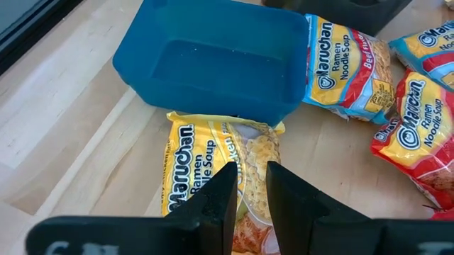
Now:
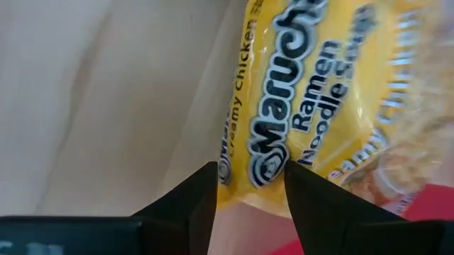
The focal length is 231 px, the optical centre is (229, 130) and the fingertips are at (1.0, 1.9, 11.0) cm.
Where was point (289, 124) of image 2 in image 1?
[188, 192]
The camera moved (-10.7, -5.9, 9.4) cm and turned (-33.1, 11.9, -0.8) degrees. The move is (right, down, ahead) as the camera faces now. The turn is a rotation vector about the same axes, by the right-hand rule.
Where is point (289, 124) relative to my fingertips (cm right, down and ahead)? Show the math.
In image 1: (188, 192)
Lens distortion: small
With the camera's turn undone = (188, 192) rotated by (33.1, -11.9, 0.8) degrees = (133, 53)
Shift in x = 133 - 289 = -156 px
Pixels from centre = 133 - 229 = -96 px
Depth = (focal length × move right - pixels from centre × move ahead) / shift = (231 × (-10.7) - (-96) × 9.4) / (-156) = (-2471.7 - (-902.4)) / (-156) = -1569.3 / (-156) = 10.1 cm
Right of the camera = (x - centre x) × depth / focal length = (289 - 229) × 10.1 / 231 = 2.6 cm
Down from the camera = (y - centre y) × depth / focal length = (124 - 130) × 10.1 / 231 = -0.3 cm
From the fingertips = (right, down, depth) - fingertips = (2.6, -0.3, 10.1) - (1.0, 1.9, 11.0) = (1.6, -2.2, -0.9) cm
Between the fingers? no
